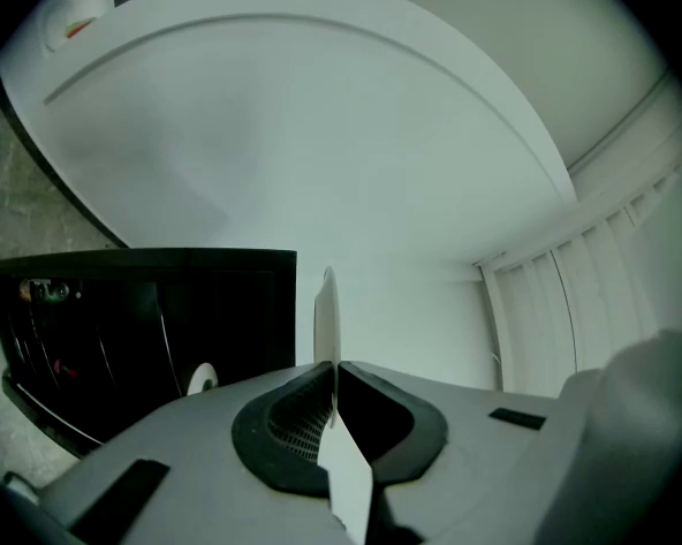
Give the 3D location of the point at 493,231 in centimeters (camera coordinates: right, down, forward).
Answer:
(95.1, -26.1, 87.5)

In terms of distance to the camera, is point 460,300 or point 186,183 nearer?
point 186,183

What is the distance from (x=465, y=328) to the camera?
117.8 centimetres

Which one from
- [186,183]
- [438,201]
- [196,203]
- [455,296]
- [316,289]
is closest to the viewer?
[186,183]

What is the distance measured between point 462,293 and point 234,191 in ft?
5.434

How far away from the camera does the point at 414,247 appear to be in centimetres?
101.0

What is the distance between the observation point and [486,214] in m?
0.730

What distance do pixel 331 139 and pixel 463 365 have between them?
155.9cm

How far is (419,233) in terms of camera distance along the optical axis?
876mm

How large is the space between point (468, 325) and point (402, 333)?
671 mm

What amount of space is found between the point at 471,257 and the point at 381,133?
130.9 cm

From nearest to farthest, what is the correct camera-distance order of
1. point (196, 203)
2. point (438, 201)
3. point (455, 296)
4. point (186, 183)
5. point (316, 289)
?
point (186, 183), point (196, 203), point (438, 201), point (316, 289), point (455, 296)

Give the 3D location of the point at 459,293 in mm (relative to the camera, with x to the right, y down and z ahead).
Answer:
(975, 167, 1281)

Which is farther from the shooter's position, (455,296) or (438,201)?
(455,296)

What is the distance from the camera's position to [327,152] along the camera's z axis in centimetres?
44.0

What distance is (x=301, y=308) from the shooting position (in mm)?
892

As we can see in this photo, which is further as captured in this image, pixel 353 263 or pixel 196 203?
pixel 353 263

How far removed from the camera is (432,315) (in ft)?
3.706

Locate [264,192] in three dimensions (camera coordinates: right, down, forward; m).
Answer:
(-0.263, -0.278, 0.541)

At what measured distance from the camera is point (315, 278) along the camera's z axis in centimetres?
95.9

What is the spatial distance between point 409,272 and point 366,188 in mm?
748

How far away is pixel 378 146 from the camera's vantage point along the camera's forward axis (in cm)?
43.3

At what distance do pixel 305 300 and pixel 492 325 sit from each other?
166.9cm
